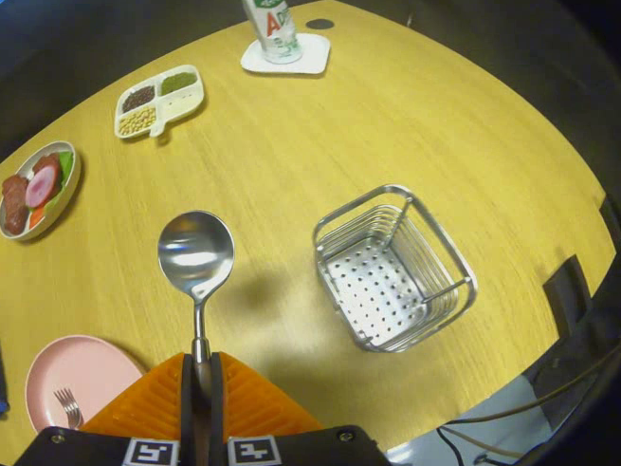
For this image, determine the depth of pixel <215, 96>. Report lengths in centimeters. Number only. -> 43.0
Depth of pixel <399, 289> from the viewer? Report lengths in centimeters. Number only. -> 26.9
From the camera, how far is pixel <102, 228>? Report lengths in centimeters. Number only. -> 33.4
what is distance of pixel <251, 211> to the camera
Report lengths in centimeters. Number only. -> 32.4
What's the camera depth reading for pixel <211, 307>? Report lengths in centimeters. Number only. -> 27.7
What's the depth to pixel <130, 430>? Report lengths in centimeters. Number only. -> 6.5
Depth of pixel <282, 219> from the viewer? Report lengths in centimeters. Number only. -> 31.6
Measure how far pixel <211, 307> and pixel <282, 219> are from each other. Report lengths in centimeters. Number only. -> 12.2
